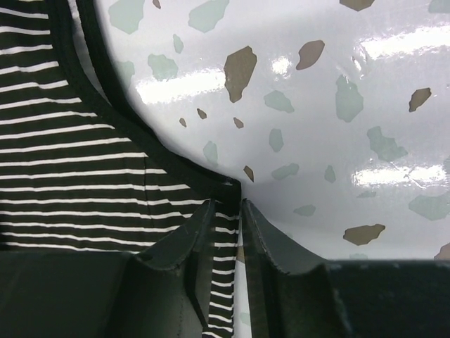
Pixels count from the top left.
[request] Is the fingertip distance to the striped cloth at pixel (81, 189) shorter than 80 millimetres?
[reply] No.
